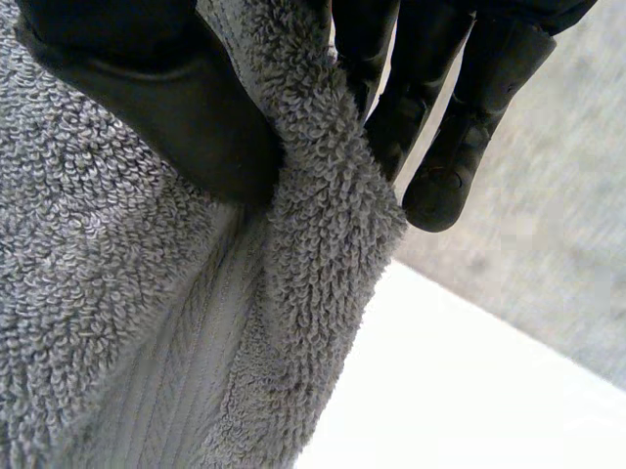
Operator: depth of the spot at pixel (x=588, y=158)
Robot: That's 21.4 inches.
Operator: Depth reading at the spot at pixel (x=515, y=196)?
Robot: Around 23.9 inches.
Operator: Straight-line distance, the spot at pixel (x=588, y=158) to the spot at pixel (x=429, y=269)?
Robot: Best guess: 11.7 inches.
Operator: Estimate depth: the spot at pixel (x=562, y=227).
Robot: About 22.7 inches from the camera.
Operator: Is it more than 40 inches from the camera to the spot at pixel (x=429, y=269)? Yes or no?
Robot: no
Operator: How far away from the viewer does the spot at pixel (x=564, y=257) sit?
Robot: About 23.0 inches from the camera.
Operator: Does the spot at pixel (x=605, y=97) fall at a range of less than 10 inches from the camera? Yes or no?
Robot: no
